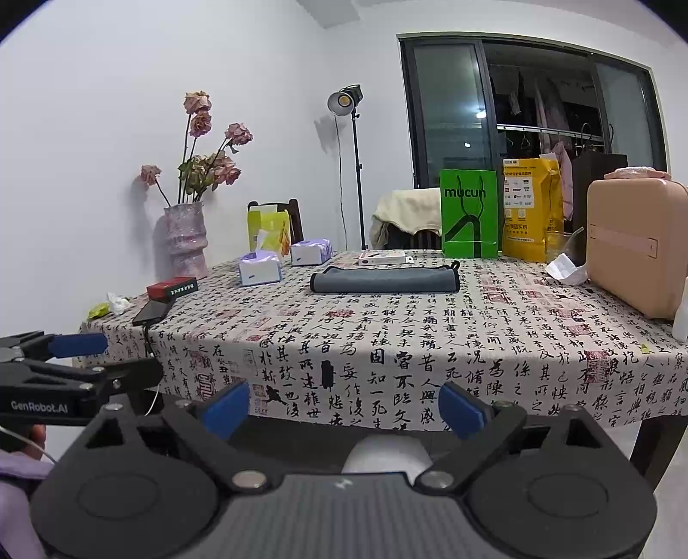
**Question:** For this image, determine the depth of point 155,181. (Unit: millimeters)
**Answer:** 749 mm

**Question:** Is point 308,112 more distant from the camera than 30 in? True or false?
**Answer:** true

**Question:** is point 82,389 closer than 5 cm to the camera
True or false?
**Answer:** false

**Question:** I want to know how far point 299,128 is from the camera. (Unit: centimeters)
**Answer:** 169.0 cm

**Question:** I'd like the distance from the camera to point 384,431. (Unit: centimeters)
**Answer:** 41.1 cm

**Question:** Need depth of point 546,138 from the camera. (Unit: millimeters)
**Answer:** 2467 mm

